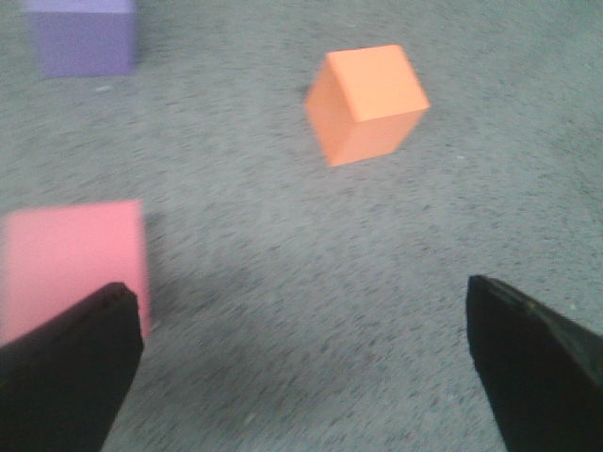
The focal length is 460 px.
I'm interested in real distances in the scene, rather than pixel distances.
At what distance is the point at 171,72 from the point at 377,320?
9.30 inches

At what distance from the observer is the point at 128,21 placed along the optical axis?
0.980 feet

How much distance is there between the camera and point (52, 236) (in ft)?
0.733

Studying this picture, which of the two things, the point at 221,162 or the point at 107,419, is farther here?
the point at 221,162

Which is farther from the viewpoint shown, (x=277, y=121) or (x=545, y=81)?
(x=545, y=81)

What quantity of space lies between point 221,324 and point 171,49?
21.5 cm

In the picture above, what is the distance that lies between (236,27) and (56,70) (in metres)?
0.144

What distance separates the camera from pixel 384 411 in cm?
29.2

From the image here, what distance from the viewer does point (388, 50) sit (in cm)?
33.6

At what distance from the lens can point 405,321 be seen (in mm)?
321

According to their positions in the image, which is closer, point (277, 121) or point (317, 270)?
point (317, 270)

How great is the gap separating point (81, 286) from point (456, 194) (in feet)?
0.933

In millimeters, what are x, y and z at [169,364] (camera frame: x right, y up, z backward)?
(-77, -91, -270)

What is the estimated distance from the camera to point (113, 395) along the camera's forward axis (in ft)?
0.315

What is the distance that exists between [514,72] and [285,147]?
0.861ft

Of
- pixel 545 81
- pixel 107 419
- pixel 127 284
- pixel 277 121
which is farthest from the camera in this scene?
pixel 545 81

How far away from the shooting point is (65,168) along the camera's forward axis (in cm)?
30.1

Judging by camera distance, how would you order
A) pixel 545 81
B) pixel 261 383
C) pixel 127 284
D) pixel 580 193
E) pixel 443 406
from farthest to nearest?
pixel 545 81 → pixel 580 193 → pixel 443 406 → pixel 261 383 → pixel 127 284

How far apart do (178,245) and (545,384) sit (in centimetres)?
25.1

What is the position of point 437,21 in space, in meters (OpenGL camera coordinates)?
(0.134, 0.184, -0.464)

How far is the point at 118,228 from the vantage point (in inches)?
9.18

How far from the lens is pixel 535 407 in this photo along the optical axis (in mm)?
85

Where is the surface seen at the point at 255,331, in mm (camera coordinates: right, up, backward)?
(-29, -78, -291)
